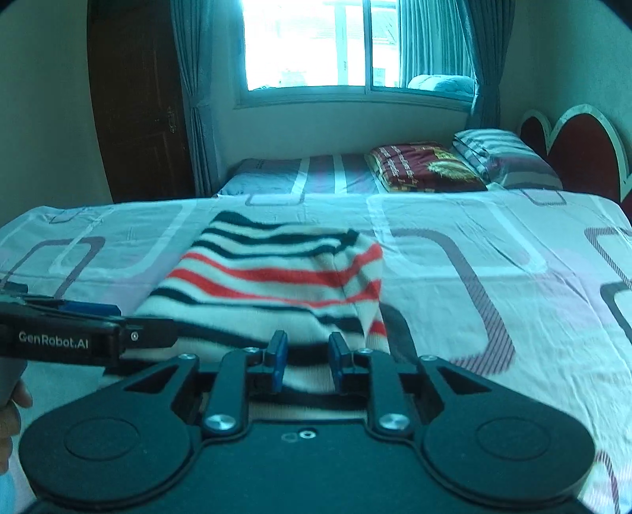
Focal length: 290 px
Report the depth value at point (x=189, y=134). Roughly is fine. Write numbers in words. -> One hundred seventy centimetres.
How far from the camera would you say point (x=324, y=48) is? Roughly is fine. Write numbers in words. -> One hundred fifty-eight centimetres.
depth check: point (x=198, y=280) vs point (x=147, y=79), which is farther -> Point (x=147, y=79).
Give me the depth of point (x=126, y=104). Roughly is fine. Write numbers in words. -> One hundred fifty-seven centimetres.
